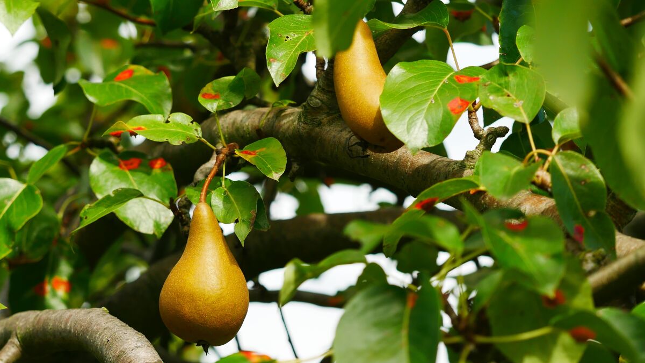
Of the pair the curved branch at (88,340) and the leaf with red spot at (426,100), the one farther out is the curved branch.
The distance of the pear stem at (216,165) from the golden brown pear at (205,285) is about 12.0cm.
From the image, the width of the leaf with red spot at (426,100) is estimated at 6.0cm.
Based on the photo, the length of the golden brown pear at (205,285) is estimated at 10.5cm.
To fit around the golden brown pear at (205,285), the fingers should spread 6.2cm.
The camera's distance to the pear stem comes out to 86.5cm.
A ruler laid along the pear stem would read about 5.5cm.
